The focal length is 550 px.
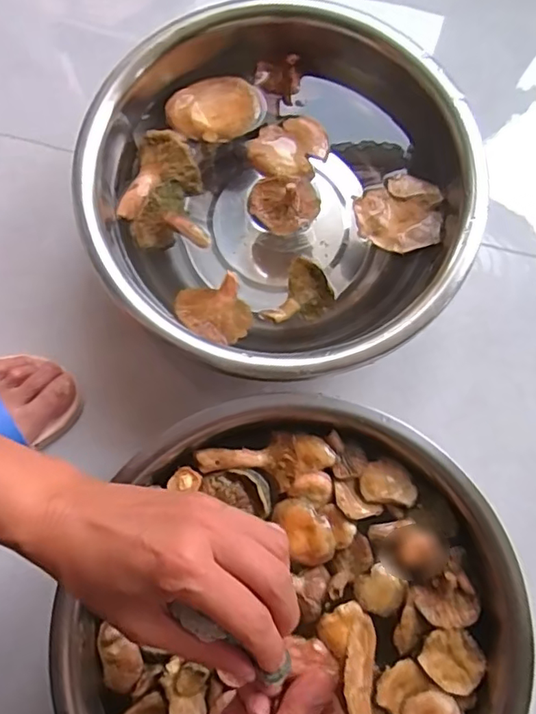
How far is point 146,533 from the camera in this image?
10.69 inches

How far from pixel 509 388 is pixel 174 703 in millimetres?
400

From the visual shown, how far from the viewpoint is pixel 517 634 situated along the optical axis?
0.396 m

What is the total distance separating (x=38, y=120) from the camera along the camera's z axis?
0.586m

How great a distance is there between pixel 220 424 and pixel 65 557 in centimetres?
17.0

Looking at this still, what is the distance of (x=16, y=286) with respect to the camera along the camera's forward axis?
55.7cm

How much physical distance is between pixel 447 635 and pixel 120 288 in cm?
36.5

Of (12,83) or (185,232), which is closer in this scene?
(185,232)

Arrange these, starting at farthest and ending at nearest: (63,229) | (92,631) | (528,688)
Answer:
(63,229), (92,631), (528,688)

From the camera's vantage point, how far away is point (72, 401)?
1.668 feet

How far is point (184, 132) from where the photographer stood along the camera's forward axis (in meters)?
0.499

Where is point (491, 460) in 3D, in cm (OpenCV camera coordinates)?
(21.0, 9.8, 51.5)

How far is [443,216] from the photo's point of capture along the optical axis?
1.561ft

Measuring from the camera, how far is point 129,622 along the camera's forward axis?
0.285 metres

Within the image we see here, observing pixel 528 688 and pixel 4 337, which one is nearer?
pixel 528 688

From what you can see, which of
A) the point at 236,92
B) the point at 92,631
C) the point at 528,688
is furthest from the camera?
the point at 236,92

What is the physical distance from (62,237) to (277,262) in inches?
8.73

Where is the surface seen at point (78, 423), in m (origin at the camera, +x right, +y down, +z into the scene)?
(-0.178, 0.063, 0.516)

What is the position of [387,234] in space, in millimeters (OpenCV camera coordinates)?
(105, -108, 482)

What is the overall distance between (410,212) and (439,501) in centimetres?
24.7

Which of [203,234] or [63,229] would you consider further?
[63,229]

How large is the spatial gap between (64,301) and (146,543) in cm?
35.9

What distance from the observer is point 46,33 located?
60.3cm
